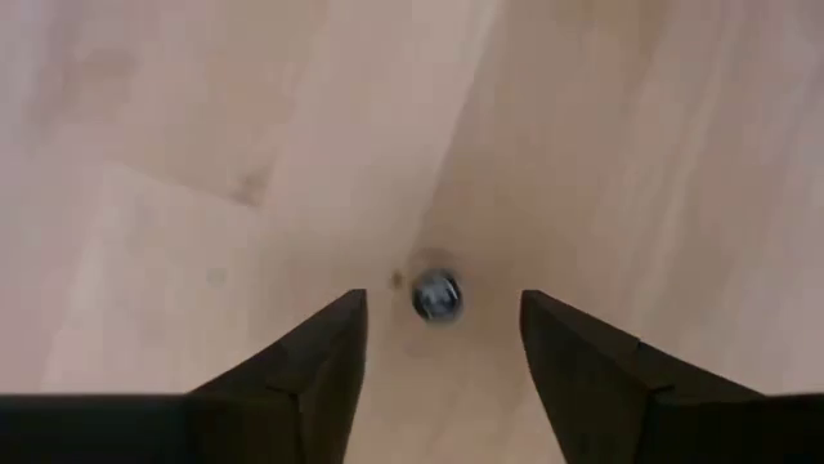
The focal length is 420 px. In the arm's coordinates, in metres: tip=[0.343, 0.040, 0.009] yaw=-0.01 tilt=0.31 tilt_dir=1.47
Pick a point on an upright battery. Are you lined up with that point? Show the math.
Upright battery: at (438, 295)
Going straight down, the gripper lands at: (450, 302)
Gap right in the image ≈ -0.003 m
Gap up in the image ≈ 0.002 m
Image right, in the arm's axes = (cos(yaw), sin(yaw)) = (cos(-0.01), sin(-0.01)) = (1.000, -0.010)
Image up, in the arm's axes = (-sin(yaw), cos(yaw)) = (0.010, 1.000)
Move = gap right × image right + gap up × image up = -0.003 × (1.000, -0.010) + 0.002 × (0.010, 1.000) = (-0.003, 0.002) m
New position = tip + move = (0.343, 0.040) + (-0.003, 0.002) = (0.340, 0.042) m
Length of the move = √((-0.003)² + 0.002²) = 0.004 m
Lined up (within 0.02 m)? 0.004 < 0.02, so yes
